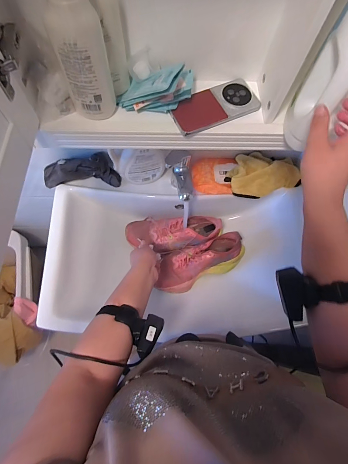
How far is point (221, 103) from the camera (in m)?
0.500
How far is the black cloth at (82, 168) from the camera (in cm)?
77.8
